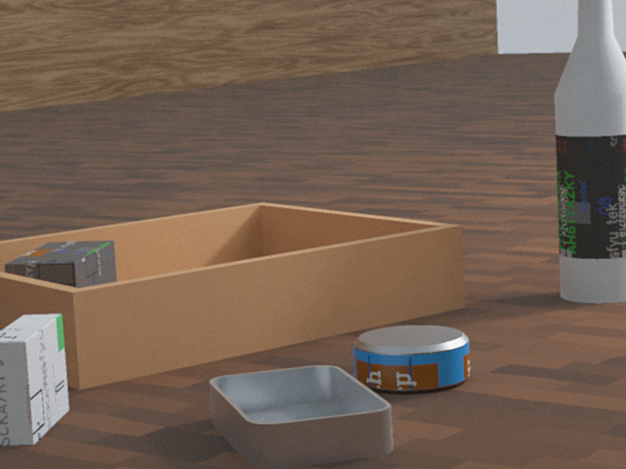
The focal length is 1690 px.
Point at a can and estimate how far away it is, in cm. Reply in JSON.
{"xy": [412, 360], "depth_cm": 120.5}
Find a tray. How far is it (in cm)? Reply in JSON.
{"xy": [299, 404], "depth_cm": 119.0}
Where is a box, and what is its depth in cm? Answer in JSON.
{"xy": [31, 378], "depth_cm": 112.7}
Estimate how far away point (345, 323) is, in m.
1.439
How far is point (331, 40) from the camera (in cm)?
571.7
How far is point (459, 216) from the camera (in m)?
2.111
